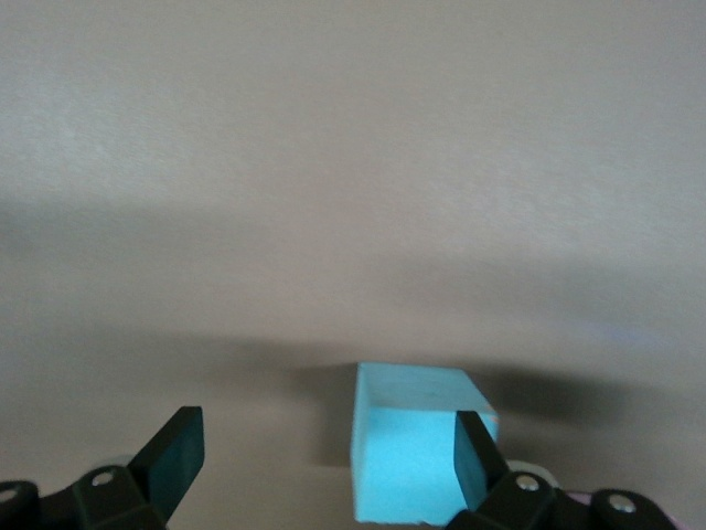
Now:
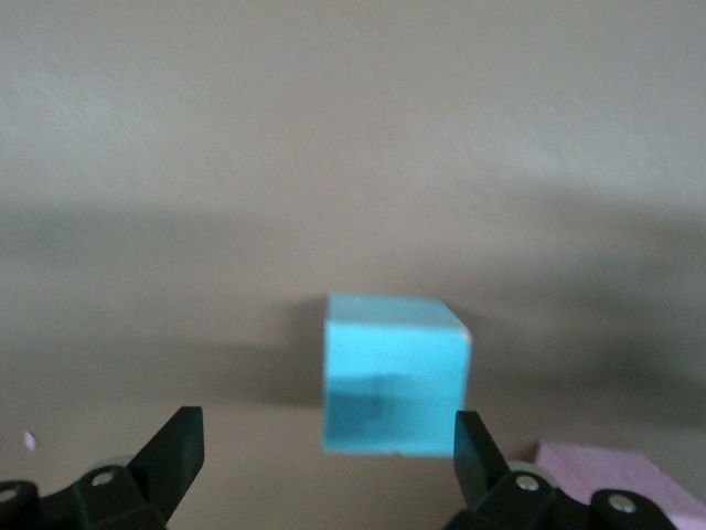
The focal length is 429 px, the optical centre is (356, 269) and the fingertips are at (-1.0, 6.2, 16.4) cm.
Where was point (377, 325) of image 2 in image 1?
[408, 397]
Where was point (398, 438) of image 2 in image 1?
[426, 511]
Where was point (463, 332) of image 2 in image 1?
[490, 412]
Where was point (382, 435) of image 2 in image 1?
[411, 507]
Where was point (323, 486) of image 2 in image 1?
out of view
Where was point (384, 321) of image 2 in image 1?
[414, 392]
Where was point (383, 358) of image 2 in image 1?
[414, 431]
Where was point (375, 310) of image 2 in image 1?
[403, 376]
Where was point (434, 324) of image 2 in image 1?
[461, 399]
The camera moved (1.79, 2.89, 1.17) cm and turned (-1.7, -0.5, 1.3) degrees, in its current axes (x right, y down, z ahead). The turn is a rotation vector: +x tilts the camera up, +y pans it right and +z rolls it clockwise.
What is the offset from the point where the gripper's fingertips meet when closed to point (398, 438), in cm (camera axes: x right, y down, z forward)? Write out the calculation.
Same point in image 1: (426, 511)
Lens distortion: small
With the camera's turn undone = (426, 511) rotated by (1.7, 0.5, -1.3) degrees = (434, 493)
Parallax in y = 493 - 438 = 55 px
Pixels from centre = 493 - 269 = 224 px
Depth = (focal length * move down - pixels from centre * move ahead) / parallax = (429 * 2.89 - 224 * 1.17) / 55 = (1239.81 - 262.08) / 55 = 977.73 / 55 = 17.8 cm
Right of the camera = (x - centre x) * depth / focal length = (398 - 356) * 17.8 / 429 = 1.7 cm
Down from the camera = (y - centre y) * depth / focal length = (438 - 269) * 17.8 / 429 = 7.0 cm
From the fingertips = (right, down, depth) - fingertips = (1.7, 7.0, 17.8) - (-1.0, 6.2, 16.4) = (2.7, 0.8, 1.4) cm
If I closed now, would that point be between the fingertips? maybe
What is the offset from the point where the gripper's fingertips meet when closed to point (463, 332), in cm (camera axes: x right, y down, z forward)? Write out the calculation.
Same point in image 1: (490, 412)
Lens distortion: small
With the camera's turn undone = (490, 412) rotated by (1.7, 0.5, -1.3) degrees = (496, 395)
Parallax in y = 395 - 332 = 63 px
Pixels from centre = 395 - 269 = 126 px
Depth = (focal length * move down - pixels from centre * move ahead) / parallax = (429 * 2.89 - 126 * 1.17) / 63 = (1239.81 - 147.42) / 63 = 1092.39 / 63 = 17.3 cm
Right of the camera = (x - centre x) * depth / focal length = (463 - 356) * 17.3 / 429 = 4.3 cm
Down from the camera = (y - centre y) * depth / focal length = (332 - 269) * 17.3 / 429 = 2.5 cm
From the fingertips = (right, down, depth) - fingertips = (4.3, 2.5, 17.3) - (-1.0, 6.2, 16.4) = (5.3, -3.7, 0.9) cm
If I closed now, would that point be between the fingertips? no
